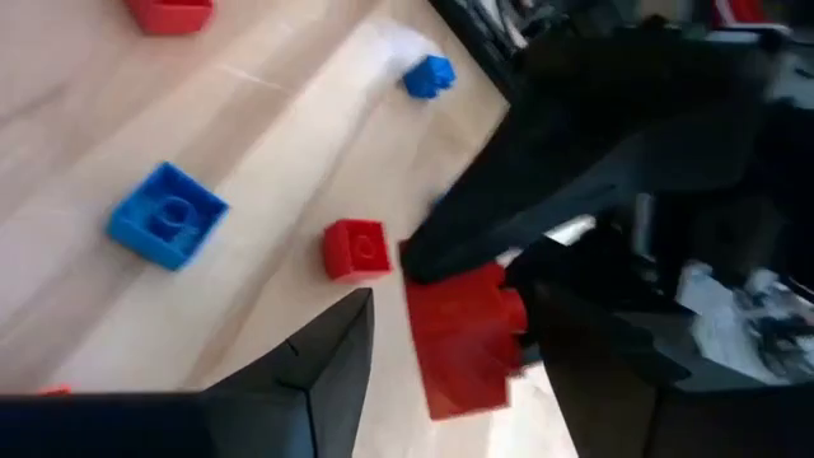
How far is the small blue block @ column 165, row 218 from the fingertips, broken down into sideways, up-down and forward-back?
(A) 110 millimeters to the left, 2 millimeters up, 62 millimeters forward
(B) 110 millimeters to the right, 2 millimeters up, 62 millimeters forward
A
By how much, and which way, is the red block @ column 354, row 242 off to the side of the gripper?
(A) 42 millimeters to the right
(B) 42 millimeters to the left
B
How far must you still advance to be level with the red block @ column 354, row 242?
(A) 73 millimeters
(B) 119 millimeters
B
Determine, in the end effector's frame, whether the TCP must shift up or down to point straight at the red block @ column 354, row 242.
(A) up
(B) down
B
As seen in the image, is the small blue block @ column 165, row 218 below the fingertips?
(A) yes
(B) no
B
